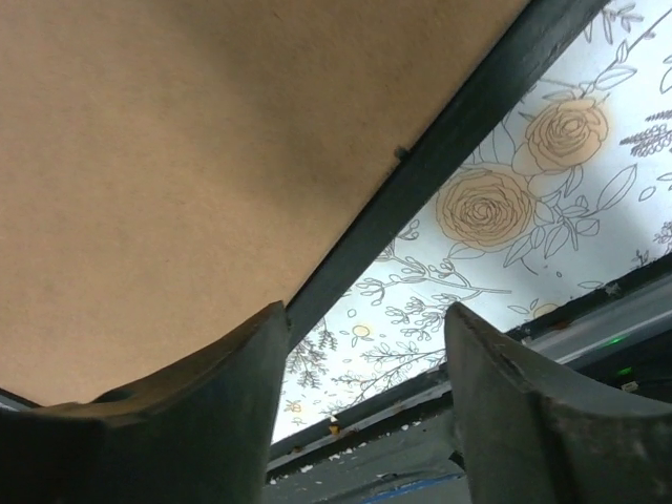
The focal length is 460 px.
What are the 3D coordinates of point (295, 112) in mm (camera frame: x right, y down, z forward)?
(-14, -50, 166)

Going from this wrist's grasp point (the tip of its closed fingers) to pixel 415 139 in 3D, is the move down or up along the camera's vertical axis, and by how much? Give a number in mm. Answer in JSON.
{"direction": "up", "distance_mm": 61}

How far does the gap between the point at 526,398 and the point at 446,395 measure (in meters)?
0.205

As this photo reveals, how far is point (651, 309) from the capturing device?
19.0 centimetres

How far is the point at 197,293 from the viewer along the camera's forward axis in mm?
237

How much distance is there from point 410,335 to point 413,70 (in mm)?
136

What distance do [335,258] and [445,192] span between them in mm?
57

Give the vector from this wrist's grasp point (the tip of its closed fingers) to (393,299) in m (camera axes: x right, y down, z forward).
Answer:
(0.019, 0.003, 0.073)

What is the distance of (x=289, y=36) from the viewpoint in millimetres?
150

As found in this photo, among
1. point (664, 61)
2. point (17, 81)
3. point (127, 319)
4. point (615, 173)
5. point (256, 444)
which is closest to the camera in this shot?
point (256, 444)

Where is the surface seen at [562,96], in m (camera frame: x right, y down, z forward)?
(0.076, -0.052, 0.147)

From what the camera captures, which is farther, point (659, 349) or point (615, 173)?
point (659, 349)

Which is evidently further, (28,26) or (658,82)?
(28,26)

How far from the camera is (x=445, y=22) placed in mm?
139

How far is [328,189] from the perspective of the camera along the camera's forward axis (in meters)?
0.182

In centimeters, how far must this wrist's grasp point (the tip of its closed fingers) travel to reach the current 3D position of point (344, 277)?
6.5

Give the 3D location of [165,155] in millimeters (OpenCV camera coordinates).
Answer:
(-70, -39, 192)

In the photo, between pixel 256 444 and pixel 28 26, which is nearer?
pixel 256 444

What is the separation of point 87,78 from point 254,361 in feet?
0.455

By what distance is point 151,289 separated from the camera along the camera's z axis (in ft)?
0.794

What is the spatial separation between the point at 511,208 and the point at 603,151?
3.8 cm

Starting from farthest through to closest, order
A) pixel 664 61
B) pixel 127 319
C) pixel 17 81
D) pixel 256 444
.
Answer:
pixel 127 319 → pixel 17 81 → pixel 664 61 → pixel 256 444

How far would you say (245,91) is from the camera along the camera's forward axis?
0.166 m

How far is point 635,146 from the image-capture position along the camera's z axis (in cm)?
15.2

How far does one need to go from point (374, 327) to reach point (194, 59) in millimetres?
147

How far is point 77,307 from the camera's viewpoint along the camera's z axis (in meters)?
0.266

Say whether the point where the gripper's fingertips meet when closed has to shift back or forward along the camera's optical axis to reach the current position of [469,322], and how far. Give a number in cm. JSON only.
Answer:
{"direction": "back", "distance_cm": 3.0}
